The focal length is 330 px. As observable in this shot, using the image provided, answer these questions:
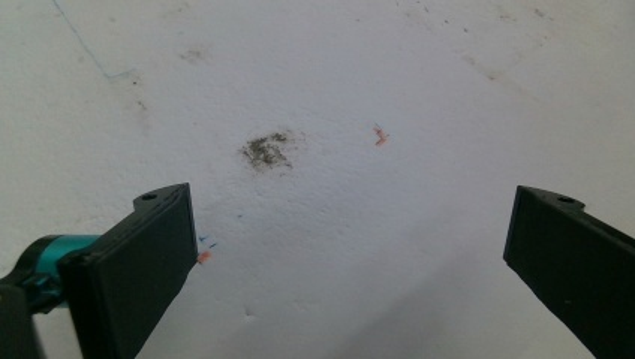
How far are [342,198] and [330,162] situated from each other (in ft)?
0.062

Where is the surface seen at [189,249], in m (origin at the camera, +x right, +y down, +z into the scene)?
(-0.035, 0.019, 0.089)

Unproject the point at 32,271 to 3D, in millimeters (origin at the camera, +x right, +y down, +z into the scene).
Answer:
(-56, 18, 63)

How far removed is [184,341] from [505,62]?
0.233 meters

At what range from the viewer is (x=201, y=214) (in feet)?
0.430

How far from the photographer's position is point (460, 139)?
0.555 feet

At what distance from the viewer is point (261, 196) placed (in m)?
0.139

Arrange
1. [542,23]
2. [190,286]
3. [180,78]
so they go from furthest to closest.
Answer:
[542,23], [180,78], [190,286]

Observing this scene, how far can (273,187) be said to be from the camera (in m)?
0.141

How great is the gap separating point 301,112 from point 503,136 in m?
0.109

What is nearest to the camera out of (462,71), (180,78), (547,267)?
(547,267)

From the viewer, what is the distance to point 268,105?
0.164 metres

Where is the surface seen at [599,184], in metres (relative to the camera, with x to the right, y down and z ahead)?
(0.145, 0.003, 0.166)

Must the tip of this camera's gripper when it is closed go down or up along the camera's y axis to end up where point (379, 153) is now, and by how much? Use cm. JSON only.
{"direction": "up", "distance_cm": 2.0}

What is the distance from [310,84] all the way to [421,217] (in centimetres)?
9.0

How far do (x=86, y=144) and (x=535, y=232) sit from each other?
17.0 cm

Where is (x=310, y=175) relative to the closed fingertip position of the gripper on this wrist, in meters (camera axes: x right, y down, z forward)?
(-0.013, -0.009, 0.033)

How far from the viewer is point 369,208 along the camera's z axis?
0.142 metres

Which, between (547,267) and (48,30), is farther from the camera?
(48,30)

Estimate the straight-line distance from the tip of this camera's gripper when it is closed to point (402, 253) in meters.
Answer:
0.040

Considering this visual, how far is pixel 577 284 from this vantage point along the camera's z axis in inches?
2.88

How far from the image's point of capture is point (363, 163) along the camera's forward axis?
154mm

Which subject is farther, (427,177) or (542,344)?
(427,177)

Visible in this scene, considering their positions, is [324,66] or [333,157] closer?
[333,157]

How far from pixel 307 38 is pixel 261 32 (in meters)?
0.028

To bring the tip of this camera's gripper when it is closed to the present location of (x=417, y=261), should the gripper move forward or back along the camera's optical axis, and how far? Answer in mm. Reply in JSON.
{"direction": "forward", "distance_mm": 20}

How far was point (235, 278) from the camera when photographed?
0.396 feet
